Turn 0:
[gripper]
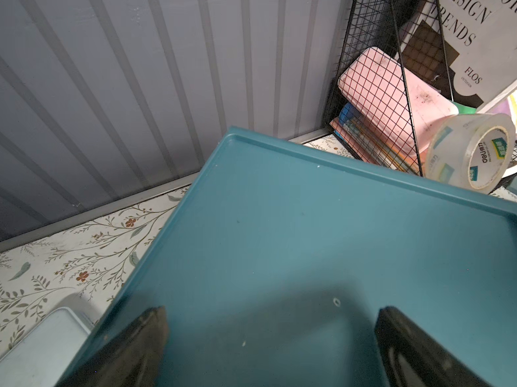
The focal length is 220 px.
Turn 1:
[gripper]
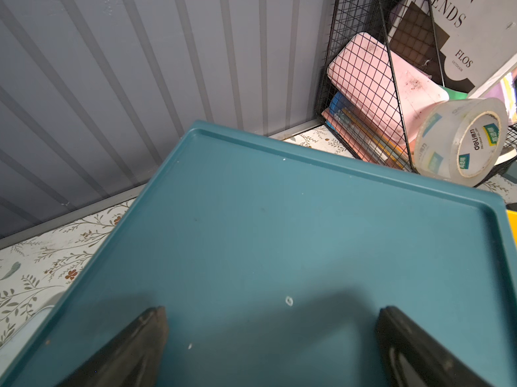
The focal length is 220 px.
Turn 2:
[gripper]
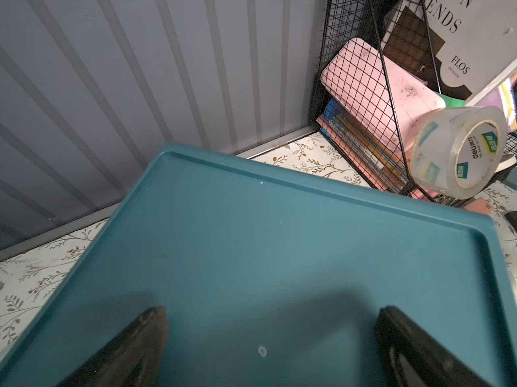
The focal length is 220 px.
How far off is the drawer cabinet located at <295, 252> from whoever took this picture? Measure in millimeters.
114 millimetres

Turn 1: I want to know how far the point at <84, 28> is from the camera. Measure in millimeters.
259 millimetres

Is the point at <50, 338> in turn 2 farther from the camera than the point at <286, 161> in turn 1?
no

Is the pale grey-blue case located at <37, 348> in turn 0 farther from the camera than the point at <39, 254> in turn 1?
no

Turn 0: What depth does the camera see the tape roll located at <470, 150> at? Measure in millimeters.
269 millimetres

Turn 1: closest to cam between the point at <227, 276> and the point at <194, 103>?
the point at <227, 276>

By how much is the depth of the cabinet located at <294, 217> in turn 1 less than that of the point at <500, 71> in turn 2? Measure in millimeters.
121 millimetres

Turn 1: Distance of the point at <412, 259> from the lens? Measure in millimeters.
109 millimetres

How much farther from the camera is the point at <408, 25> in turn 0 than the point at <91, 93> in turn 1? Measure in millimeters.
55 millimetres

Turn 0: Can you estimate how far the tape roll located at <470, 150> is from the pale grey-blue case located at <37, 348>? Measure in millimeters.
565 millimetres

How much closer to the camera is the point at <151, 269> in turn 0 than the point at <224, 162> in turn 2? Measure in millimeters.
32 millimetres

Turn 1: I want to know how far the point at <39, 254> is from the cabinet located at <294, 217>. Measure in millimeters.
440 millimetres

